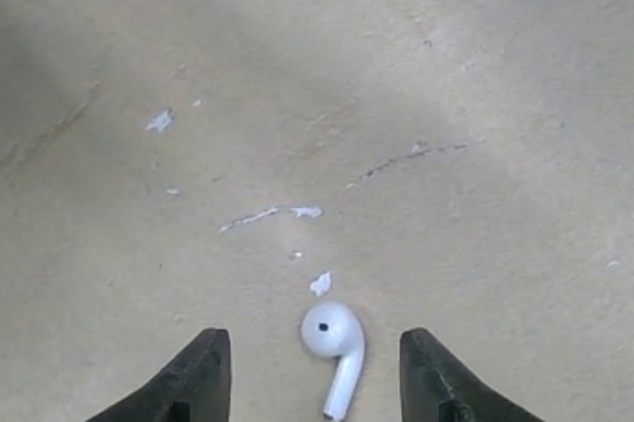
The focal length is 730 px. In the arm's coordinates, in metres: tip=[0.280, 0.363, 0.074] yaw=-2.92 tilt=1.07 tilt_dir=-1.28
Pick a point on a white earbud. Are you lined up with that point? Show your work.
White earbud: pixel (331, 329)
Spot straight below the gripper: (342, 357)
Error right in the image ≈ -0.003 m
Error up in the image ≈ 0.008 m
Image right, in the arm's axes = (cos(yaw), sin(yaw)) = (cos(-2.92), sin(-2.92)) = (-0.976, -0.220)
Image up, in the arm's axes = (-sin(yaw), cos(yaw)) = (0.220, -0.976)
Move = error right × image right + error up × image up = -0.003 × (-0.976, -0.220) + 0.008 × (0.220, -0.976) = (0.005, -0.007) m
New position = tip + move = (0.280, 0.363) + (0.005, -0.007) = (0.285, 0.356) m
Length of the move = √(0.005² + (-0.007)²) = 0.009 m
Lined up (within 0.02 m)? 0.009 < 0.02, so yes
